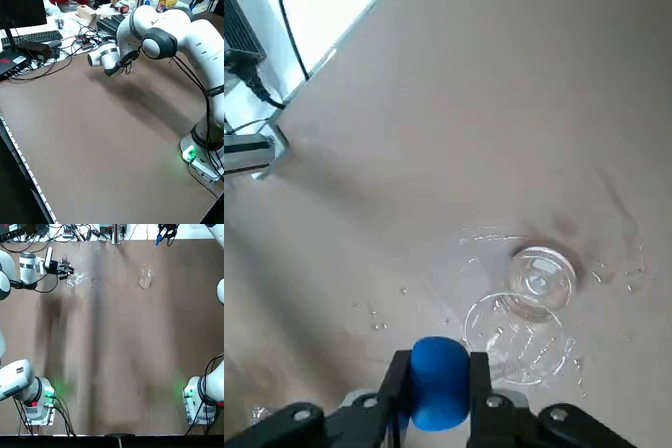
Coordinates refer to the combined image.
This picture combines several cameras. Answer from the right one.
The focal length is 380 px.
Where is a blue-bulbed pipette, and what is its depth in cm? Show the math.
Location: (440, 396)
Endpoints: (439, 336), (439, 430)
Size in pixels = 430 - 336 = 94 px
Actual size ≈ 3.2 cm
Distance = focal length · actual size / size in pixels = 380 · 3.2 / 94 = 12.9 cm
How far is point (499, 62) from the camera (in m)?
0.374
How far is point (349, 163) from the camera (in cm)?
47.3
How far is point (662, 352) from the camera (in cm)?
40.6
